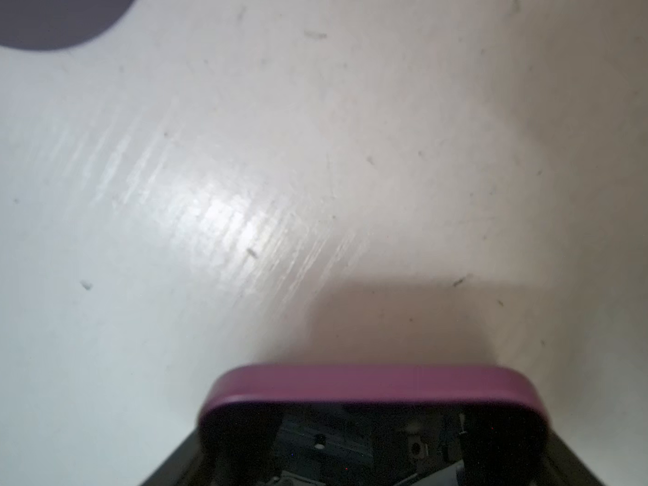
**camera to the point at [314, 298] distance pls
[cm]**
Estimated at 8.9 cm.

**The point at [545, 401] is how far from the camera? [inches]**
Roughly 3.6 in from the viewpoint.

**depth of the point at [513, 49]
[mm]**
Roughly 68 mm.

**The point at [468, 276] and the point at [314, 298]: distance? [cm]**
Estimated: 4.4 cm.

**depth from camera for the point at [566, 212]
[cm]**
7.6 cm.

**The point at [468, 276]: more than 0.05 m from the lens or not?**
Yes.

